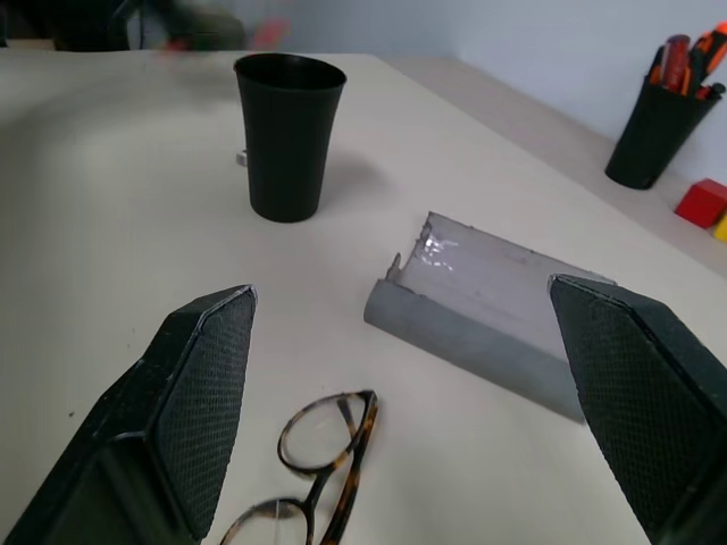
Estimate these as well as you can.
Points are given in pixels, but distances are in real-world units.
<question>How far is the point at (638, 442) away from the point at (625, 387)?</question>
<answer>0.8cm</answer>
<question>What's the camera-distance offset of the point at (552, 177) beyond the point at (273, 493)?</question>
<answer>33.1cm</answer>
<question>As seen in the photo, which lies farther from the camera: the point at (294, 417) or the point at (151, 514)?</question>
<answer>the point at (294, 417)</answer>
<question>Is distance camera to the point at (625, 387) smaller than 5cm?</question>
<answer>no</answer>
